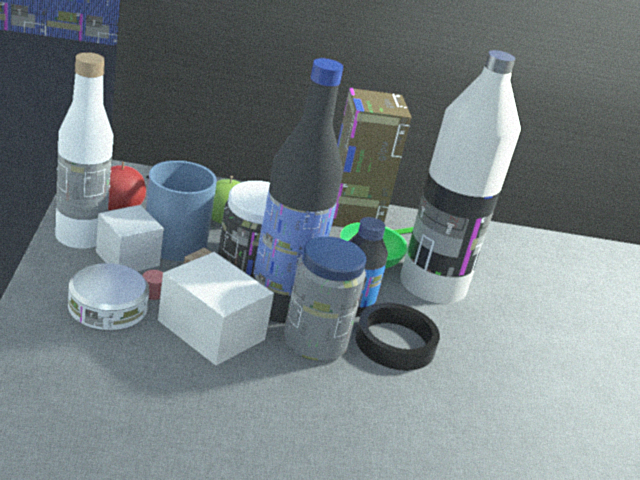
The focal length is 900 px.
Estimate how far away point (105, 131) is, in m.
1.027
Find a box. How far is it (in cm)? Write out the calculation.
Position in the image: (369, 154)
Edge pixels: (354, 222), (382, 93)
Apparent size = √((382 − 354)² + (222 − 93)²) = 132 px
Actual size ≈ 17.8 cm
Distance from the camera = focal length × actual size ÷ apparent size = 900 × 17.8 ÷ 132 = 121.4 cm
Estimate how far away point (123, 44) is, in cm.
155.0
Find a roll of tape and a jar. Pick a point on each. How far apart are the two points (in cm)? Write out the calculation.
Roll of tape: pixel (393, 353), depth ≈ 98.8 cm
Jar: pixel (324, 298), depth ≈ 93.6 cm
Difference across the image ≈ 9.9 cm
Depth difference = 98.8 − 93.6 = 5.2 cm
Distance = √(difference across the image² + depth difference²) = √(9.9² + 5.2²) = 11.2 cm
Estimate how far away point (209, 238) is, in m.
1.157
